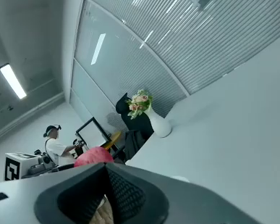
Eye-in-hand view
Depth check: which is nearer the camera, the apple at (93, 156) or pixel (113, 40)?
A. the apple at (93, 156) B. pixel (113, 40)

A. the apple at (93, 156)

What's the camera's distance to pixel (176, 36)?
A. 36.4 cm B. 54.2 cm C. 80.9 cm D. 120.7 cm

C. 80.9 cm

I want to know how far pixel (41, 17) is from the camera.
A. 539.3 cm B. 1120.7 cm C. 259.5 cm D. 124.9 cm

D. 124.9 cm

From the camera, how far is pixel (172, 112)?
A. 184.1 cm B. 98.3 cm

B. 98.3 cm

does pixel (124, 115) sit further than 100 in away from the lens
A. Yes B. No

B. No

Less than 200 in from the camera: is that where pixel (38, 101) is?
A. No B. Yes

B. Yes

